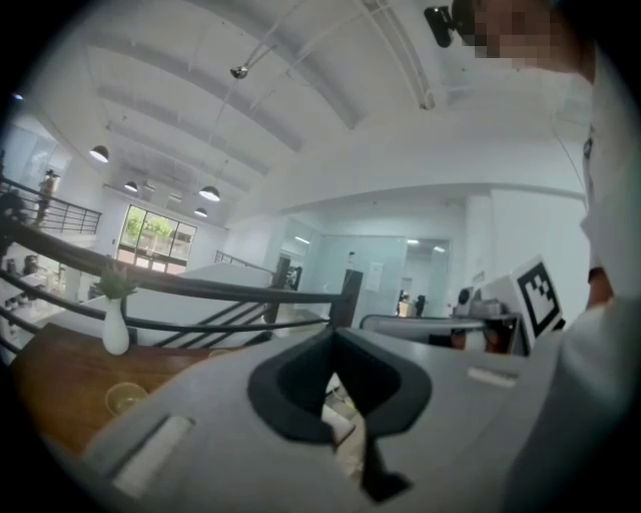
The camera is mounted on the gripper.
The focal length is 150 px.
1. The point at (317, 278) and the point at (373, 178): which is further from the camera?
the point at (317, 278)
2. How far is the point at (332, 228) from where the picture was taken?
4.4 m
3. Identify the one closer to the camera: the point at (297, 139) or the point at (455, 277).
the point at (455, 277)
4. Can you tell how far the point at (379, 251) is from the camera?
3.5 m
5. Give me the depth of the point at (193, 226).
4.8 m
